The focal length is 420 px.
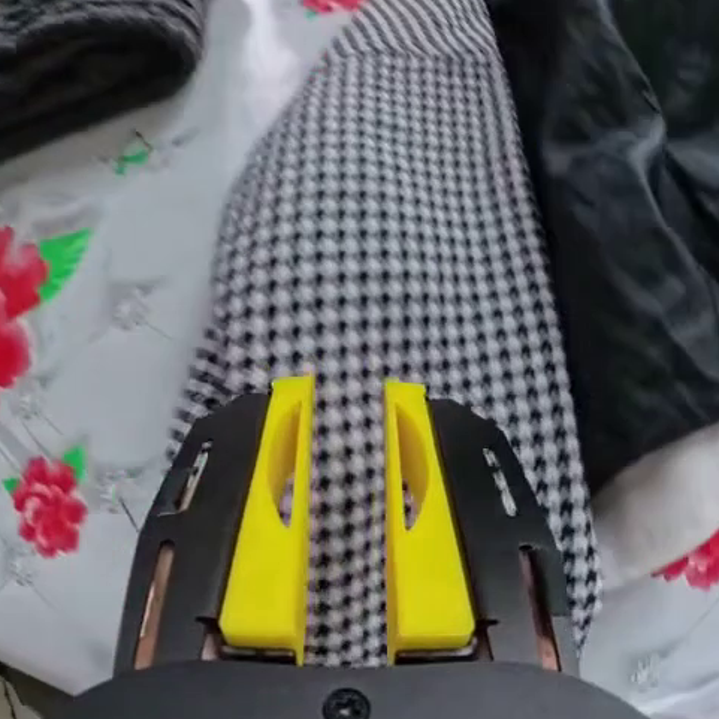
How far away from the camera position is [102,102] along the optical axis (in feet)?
1.17

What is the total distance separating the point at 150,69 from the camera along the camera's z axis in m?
0.34

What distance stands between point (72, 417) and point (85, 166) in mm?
263

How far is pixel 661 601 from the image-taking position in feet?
0.78

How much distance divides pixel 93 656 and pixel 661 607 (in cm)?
45.6

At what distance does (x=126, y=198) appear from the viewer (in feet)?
1.14

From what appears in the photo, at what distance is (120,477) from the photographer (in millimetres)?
286

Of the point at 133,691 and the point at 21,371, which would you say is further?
the point at 21,371

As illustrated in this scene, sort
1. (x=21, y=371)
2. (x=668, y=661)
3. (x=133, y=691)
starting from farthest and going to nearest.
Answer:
(x=21, y=371) → (x=668, y=661) → (x=133, y=691)

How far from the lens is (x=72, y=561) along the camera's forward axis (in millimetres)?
270

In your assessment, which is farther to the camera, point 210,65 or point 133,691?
point 210,65

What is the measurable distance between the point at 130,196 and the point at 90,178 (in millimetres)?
69

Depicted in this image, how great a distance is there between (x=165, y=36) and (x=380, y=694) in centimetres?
48.3

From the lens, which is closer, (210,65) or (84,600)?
(84,600)

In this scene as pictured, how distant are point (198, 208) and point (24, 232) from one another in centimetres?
21.2

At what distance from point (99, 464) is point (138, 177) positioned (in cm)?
26.5

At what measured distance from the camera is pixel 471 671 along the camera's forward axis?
48 millimetres

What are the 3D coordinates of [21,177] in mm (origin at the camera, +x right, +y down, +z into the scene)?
(-391, -217, 368)

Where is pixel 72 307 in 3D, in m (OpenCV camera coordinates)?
(-0.256, -0.049, 0.323)

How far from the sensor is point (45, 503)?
283 millimetres

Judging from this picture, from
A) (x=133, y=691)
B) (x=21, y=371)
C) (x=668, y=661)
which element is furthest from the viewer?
(x=21, y=371)

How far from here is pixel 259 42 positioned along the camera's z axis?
0.39 meters

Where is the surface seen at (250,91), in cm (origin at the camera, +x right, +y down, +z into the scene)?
(-10.9, -27.0, 36.8)
